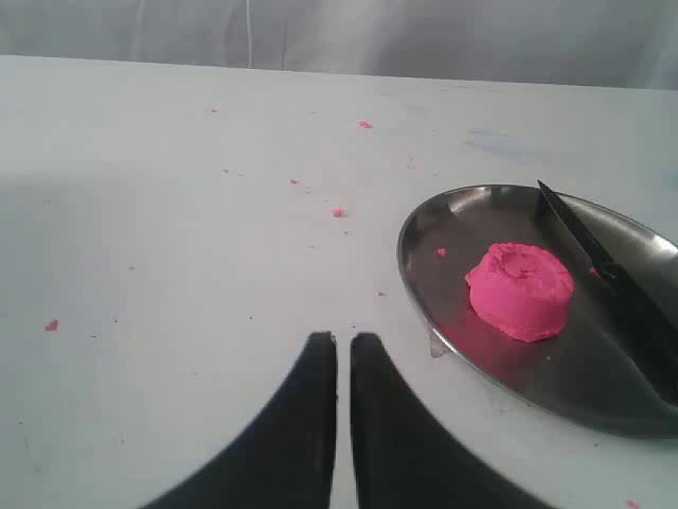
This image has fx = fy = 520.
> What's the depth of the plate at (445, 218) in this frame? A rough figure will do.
0.45 m or so.
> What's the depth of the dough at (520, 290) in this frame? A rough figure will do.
0.34 m or so.
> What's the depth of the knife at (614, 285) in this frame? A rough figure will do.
0.40 m or so.
